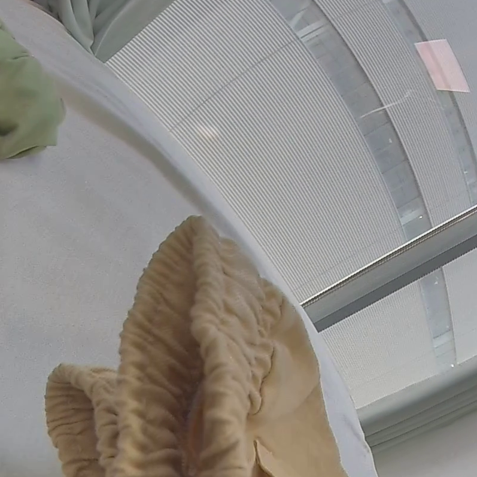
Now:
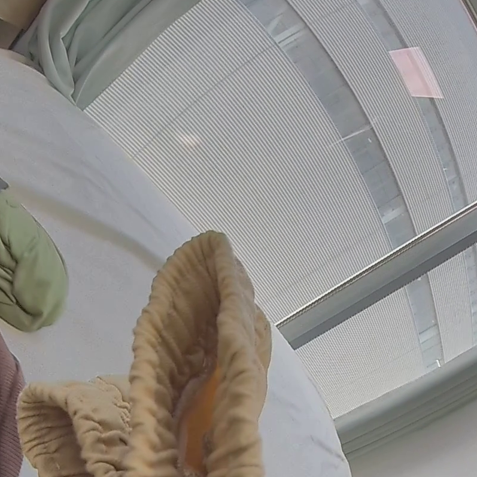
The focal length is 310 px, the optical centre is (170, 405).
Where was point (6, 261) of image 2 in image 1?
out of view
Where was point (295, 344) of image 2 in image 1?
[317, 326]
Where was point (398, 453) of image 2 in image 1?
[419, 452]
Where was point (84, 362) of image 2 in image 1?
[76, 218]
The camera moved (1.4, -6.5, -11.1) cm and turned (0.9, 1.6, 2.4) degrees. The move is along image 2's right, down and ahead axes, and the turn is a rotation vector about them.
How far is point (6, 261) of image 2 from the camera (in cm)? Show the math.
In image 1: out of view, so can't triangulate
Depth ≈ 20.3 cm
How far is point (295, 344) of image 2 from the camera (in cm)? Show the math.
In image 1: (317, 326)
Lens distortion: too large to triangulate
Depth ≈ 144.2 cm
